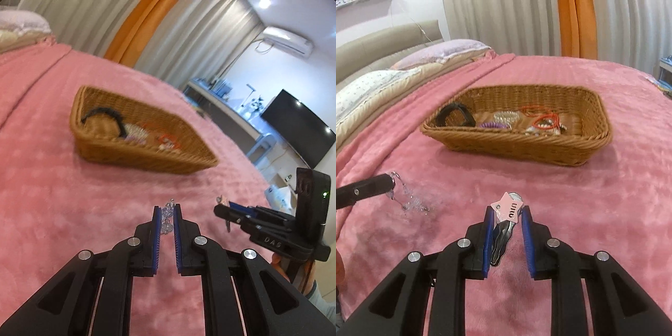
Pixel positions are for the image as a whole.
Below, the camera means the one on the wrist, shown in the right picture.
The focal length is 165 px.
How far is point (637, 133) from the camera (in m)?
0.241
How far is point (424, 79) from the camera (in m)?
0.584
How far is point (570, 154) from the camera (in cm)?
18.5
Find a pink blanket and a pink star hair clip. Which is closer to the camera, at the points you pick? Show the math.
Pink blanket: pixel (642, 199), depth ≈ 15.4 cm
Pink star hair clip: pixel (508, 210), depth ≈ 11.7 cm
Comparison: 11.7 < 15.4
Closer to the camera: pink star hair clip
